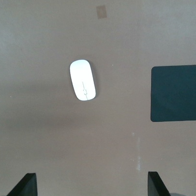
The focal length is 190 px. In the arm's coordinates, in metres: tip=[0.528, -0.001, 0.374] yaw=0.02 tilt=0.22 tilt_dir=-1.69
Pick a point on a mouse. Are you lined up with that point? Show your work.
Mouse: at (82, 80)
Where the gripper would land: (105, 86)
Error right in the image ≈ -0.060 m
Error up in the image ≈ 0.020 m
Image right, in the arm's axes = (cos(yaw), sin(yaw)) = (cos(0.02), sin(0.02)) = (1.000, 0.020)
Image up, in the arm's axes = (-sin(yaw), cos(yaw)) = (-0.020, 1.000)
Move = error right × image right + error up × image up = -0.060 × (1.000, 0.020) + 0.020 × (-0.020, 1.000) = (-0.060, 0.019) m
Target = tip + move = (0.528, -0.001) + (-0.060, 0.019) = (0.468, 0.018) m
Length of the move = √((-0.060)² + 0.019²) = 0.063 m
Lined up (within 0.02 m)? 0.063 ≥ 0.02, so no
